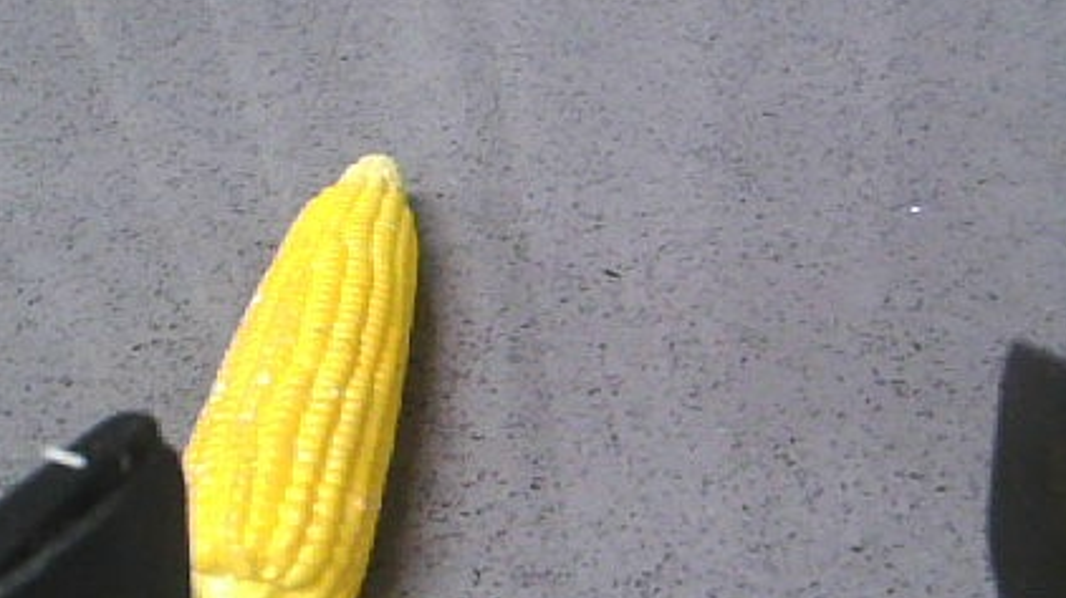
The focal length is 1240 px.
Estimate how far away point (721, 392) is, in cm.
36.7
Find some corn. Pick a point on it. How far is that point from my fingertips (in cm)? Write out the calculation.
Where the fingertips would meet: at (604, 493), depth ≈ 11.7 cm
Corn: at (286, 457), depth ≈ 30.2 cm
Ahead = object depth - fingertip depth = 30.2 - 11.7 = 18.5 cm
Right of the fingertips ≈ -7.2 cm
Down from the fingertips ≈ 4.2 cm
Distance = √(ahead² + right² + down²) = √(18.5² + (-7.2)² + 4.2²) = 20.3 cm
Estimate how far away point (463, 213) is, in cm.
44.6
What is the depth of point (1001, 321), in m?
0.38
